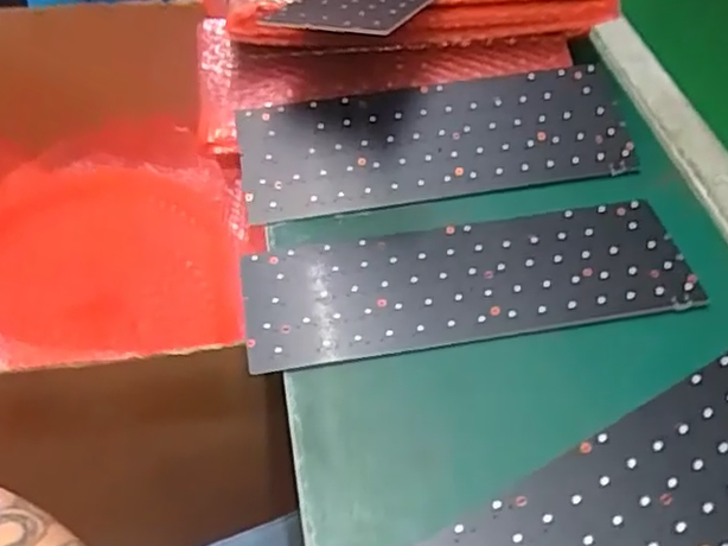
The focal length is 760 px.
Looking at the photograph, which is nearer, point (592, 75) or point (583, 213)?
point (583, 213)

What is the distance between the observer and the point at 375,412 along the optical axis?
1.400 ft

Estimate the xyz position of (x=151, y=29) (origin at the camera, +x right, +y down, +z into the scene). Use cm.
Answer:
(-28.8, -33.0, 103.6)

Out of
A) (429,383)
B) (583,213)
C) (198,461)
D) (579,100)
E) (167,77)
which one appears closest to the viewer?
(429,383)

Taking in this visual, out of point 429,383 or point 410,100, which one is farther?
point 410,100

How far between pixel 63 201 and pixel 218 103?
0.485 meters

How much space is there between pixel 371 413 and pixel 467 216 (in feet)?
0.545

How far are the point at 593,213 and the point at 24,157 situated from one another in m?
0.925

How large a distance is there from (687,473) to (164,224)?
74.0 cm

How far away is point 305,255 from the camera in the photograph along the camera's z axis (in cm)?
50.1

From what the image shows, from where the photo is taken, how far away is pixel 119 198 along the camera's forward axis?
39.17 inches

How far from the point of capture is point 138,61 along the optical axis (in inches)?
42.27

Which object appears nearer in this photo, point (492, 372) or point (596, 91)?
point (492, 372)

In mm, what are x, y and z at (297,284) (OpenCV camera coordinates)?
(-42, 7, 483)

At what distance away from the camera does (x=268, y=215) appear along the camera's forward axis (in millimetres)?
524

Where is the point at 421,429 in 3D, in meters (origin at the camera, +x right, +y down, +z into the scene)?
(0.031, 0.085, 0.418)

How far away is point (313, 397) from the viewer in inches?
17.08

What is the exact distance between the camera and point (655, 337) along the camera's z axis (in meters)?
0.457

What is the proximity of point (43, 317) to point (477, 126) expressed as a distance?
1.847ft

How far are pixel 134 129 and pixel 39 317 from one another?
1.269 feet

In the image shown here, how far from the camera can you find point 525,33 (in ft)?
1.925

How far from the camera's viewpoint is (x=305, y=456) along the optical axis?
408mm

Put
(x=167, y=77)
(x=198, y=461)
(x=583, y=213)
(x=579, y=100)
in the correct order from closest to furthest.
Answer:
(x=583, y=213)
(x=579, y=100)
(x=198, y=461)
(x=167, y=77)
